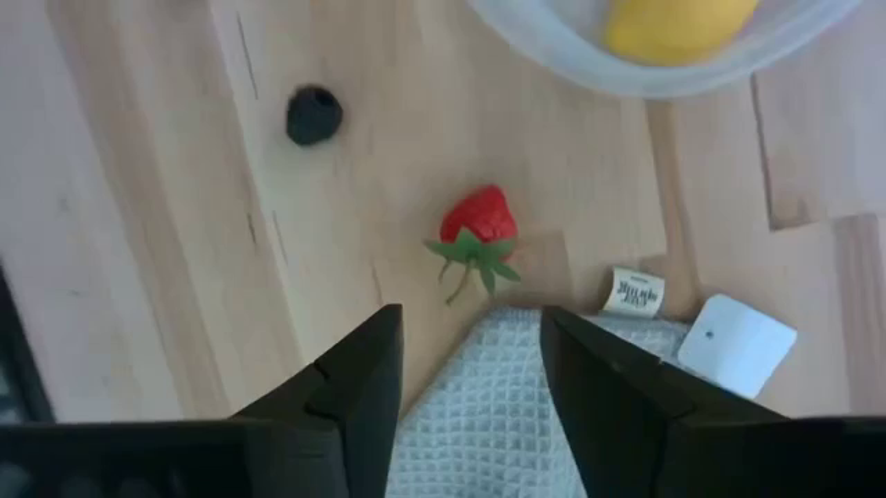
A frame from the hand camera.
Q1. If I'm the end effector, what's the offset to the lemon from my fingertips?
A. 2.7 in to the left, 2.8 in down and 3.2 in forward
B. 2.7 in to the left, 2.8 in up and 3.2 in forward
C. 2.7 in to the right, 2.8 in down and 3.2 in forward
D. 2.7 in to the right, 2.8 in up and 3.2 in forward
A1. D.

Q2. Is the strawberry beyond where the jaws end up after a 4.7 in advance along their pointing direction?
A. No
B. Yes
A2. A.

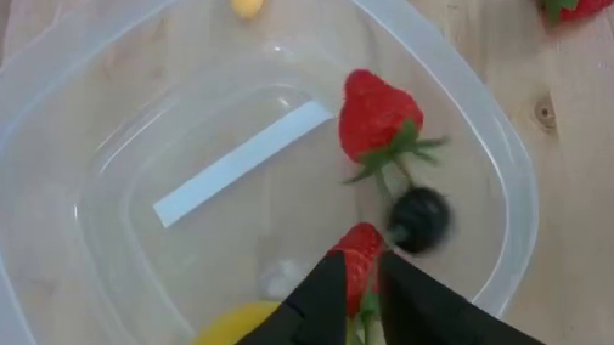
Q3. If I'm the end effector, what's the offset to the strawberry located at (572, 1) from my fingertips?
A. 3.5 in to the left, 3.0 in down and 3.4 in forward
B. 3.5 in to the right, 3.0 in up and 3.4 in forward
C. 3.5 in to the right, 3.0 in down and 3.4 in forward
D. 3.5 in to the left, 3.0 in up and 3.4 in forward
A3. B.

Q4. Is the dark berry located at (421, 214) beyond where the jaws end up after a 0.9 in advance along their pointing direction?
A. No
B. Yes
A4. B.

